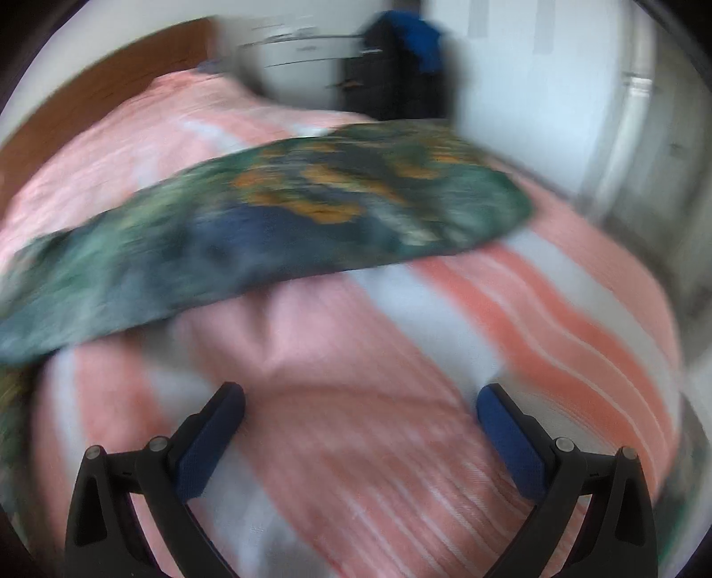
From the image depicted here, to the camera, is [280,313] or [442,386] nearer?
[442,386]

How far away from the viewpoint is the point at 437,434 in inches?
3.55

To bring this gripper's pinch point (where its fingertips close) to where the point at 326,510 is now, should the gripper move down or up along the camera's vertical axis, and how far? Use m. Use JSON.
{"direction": "down", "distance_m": 0.036}

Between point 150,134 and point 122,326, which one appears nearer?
point 122,326

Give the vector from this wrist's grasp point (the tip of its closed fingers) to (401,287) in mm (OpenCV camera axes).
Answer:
(20, -44, 1)

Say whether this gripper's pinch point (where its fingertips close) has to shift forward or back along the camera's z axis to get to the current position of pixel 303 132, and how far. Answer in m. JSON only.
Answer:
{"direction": "forward", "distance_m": 0.133}

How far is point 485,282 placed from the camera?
13.0cm

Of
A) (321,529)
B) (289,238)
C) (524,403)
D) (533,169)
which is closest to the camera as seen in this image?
(321,529)

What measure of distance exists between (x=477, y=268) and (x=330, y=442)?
11.1 centimetres

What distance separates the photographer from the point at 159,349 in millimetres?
111

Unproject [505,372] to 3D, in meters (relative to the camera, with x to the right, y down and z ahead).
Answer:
(0.063, 0.030, 0.102)

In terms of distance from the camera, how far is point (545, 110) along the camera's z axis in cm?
98.5

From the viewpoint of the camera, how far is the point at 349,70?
125.0cm

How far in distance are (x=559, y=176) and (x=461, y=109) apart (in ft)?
2.711

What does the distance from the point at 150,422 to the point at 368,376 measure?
101 mm

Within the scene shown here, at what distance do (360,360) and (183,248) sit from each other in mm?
99

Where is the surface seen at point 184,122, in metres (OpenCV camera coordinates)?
(-0.426, -0.446, 0.469)

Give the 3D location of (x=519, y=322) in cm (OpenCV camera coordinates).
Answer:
(7.9, 0.9, 11.5)

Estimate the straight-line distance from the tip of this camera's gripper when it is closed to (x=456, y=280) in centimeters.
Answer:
6.9

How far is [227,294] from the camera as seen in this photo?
116mm

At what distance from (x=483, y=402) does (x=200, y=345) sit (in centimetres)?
12.5

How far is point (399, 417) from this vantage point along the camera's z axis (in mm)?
95

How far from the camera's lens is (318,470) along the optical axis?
0.084 m

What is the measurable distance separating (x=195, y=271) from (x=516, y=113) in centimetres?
189.4

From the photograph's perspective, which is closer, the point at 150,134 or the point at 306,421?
the point at 306,421

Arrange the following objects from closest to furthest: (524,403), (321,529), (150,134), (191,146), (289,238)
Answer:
(321,529) < (524,403) < (289,238) < (191,146) < (150,134)

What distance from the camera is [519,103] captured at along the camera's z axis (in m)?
1.102
